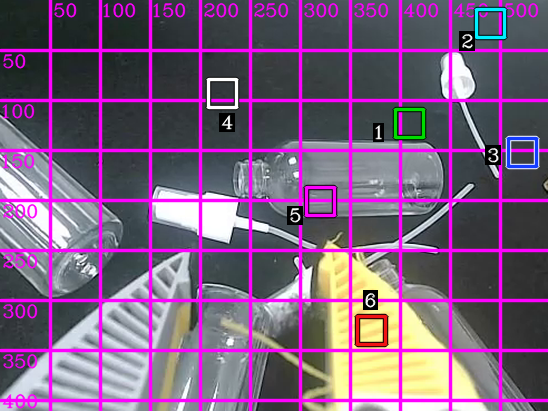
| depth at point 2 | 48.8 cm |
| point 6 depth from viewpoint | 10.5 cm |
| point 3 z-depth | 37.6 cm |
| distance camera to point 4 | 32.8 cm |
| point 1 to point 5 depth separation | 9.7 cm |
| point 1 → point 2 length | 20.3 cm |
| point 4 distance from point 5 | 11.2 cm |
